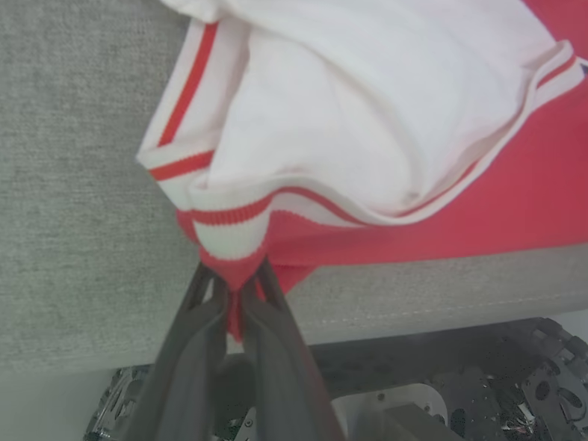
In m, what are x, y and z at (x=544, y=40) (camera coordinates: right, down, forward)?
(0.101, -0.073, 0.158)

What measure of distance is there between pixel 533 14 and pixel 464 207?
0.08m

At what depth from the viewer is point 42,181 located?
10.4cm

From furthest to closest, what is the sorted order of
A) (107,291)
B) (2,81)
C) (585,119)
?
1. (585,119)
2. (107,291)
3. (2,81)

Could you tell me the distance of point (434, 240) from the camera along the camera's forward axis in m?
0.16

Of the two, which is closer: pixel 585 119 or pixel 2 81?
pixel 2 81

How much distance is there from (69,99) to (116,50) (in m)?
0.02

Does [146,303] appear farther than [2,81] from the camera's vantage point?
Yes

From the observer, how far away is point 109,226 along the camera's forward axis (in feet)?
0.37

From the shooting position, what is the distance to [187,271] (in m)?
0.13

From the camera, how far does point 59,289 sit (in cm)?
11.1

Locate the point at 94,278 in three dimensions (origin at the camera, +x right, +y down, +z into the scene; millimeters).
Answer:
(-67, 19, 114)

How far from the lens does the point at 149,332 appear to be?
12.4 cm

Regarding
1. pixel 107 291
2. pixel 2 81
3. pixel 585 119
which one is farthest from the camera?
pixel 585 119

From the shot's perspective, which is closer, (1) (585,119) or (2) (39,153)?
(2) (39,153)

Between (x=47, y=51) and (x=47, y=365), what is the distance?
0.333 ft

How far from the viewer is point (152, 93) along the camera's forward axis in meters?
0.11

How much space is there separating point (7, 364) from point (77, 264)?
0.04 m

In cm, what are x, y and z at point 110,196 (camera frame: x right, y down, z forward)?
(-6.0, -0.8, 11.3)

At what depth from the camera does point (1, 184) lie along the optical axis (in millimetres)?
100

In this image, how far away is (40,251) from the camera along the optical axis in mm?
107

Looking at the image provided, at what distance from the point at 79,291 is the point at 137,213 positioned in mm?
33
